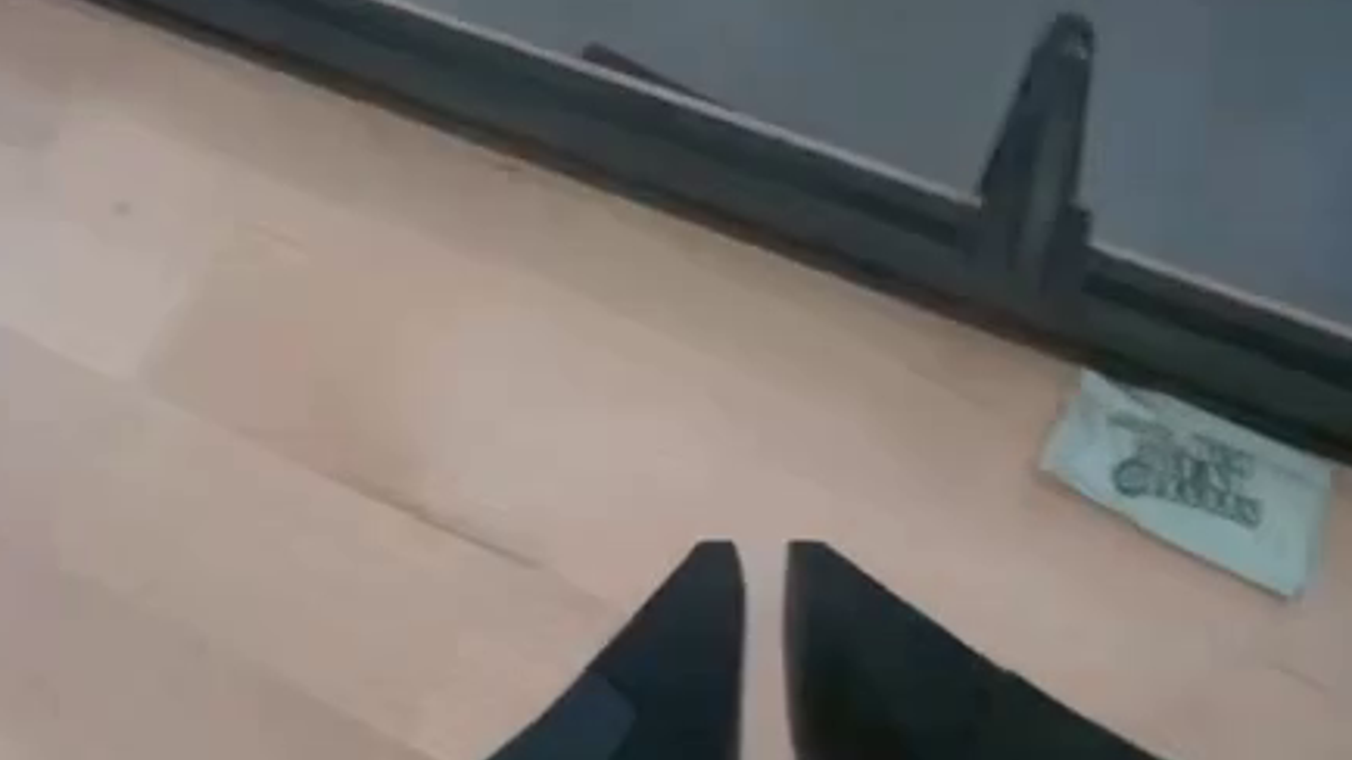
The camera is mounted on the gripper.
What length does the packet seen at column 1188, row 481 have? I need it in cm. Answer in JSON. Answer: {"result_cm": 6.5}
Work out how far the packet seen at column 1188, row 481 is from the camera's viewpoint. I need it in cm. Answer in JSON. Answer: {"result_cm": 23.9}
